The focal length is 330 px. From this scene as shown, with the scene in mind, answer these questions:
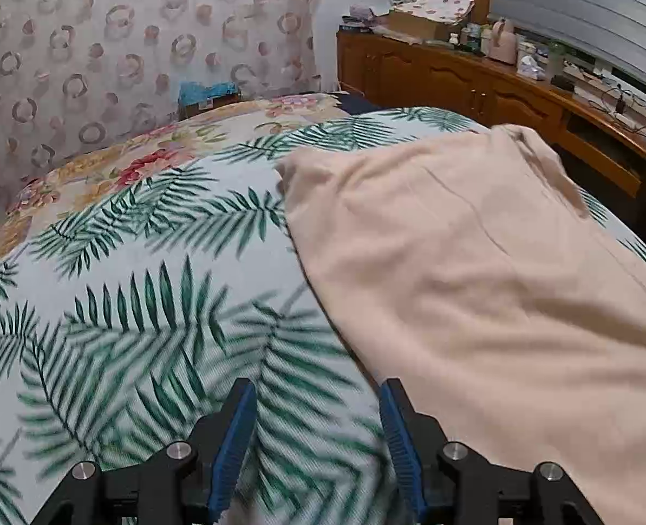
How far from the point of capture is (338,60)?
6.532 feet

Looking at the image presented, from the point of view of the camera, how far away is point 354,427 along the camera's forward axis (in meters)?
0.13

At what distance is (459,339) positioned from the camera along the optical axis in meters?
0.14

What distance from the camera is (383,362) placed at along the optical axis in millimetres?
150

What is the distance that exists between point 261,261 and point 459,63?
5.050 ft

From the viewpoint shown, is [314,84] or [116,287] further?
[314,84]

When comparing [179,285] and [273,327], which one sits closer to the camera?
[273,327]

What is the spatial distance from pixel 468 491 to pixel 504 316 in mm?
109

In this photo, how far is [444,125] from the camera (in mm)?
378

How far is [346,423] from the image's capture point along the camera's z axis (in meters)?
0.13

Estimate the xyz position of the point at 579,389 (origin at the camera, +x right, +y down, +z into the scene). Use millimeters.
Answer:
(129, 58, 121)

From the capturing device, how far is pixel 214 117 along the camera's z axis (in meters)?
1.21

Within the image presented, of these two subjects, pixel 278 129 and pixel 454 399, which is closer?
pixel 454 399

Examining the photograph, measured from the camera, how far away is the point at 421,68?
1442 millimetres

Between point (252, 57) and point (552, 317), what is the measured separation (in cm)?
209.2

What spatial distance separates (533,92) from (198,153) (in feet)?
4.10

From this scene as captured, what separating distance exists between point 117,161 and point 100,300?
106.5 cm

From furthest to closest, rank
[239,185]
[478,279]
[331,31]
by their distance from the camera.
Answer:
[331,31], [239,185], [478,279]

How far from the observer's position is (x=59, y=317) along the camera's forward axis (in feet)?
0.56

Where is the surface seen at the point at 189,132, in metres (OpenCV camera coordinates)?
(-0.487, -0.496, 1.106)

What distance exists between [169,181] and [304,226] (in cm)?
15.7

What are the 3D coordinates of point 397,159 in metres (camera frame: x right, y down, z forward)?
(0.054, -0.077, 0.233)

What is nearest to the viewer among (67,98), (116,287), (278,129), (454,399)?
(454,399)
